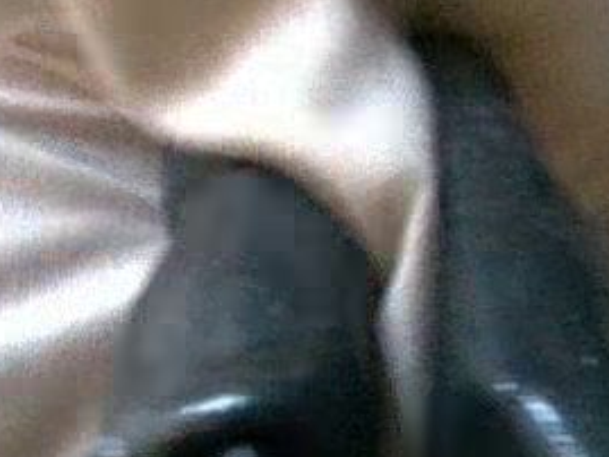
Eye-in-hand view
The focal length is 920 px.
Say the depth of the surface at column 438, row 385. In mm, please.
57

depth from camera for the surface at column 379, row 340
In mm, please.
58

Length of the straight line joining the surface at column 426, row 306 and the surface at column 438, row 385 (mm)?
5

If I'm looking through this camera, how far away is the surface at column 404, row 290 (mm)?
59

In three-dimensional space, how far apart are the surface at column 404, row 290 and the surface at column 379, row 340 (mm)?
4

